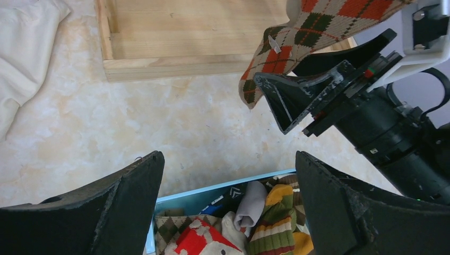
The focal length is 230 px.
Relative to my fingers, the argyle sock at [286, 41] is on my right.
